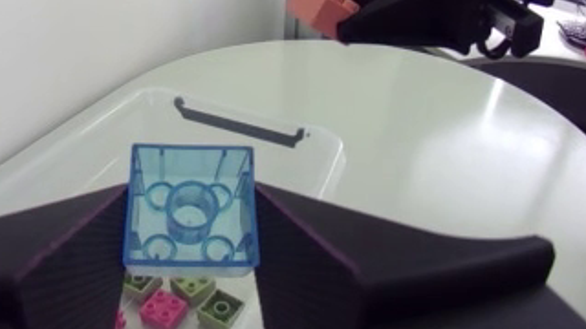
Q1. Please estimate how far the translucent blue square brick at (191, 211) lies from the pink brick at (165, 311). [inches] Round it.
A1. Roughly 11 in in a straight line.

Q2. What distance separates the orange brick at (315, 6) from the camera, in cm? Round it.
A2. 21 cm, roughly.

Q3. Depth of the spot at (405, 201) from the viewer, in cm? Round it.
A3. 54 cm.

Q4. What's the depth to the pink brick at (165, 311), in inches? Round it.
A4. It's about 13 in away.

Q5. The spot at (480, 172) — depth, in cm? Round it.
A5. The depth is 60 cm.

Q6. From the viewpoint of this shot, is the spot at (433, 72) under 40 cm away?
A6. No.

